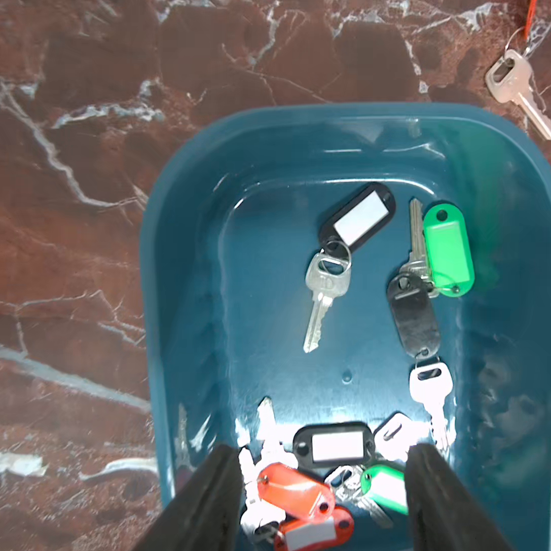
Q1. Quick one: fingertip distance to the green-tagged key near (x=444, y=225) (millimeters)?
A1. 140

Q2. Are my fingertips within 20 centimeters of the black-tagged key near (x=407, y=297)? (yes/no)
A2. yes

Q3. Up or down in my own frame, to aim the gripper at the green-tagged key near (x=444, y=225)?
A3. up

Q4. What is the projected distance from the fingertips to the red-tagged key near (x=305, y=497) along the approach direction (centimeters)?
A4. 5.9

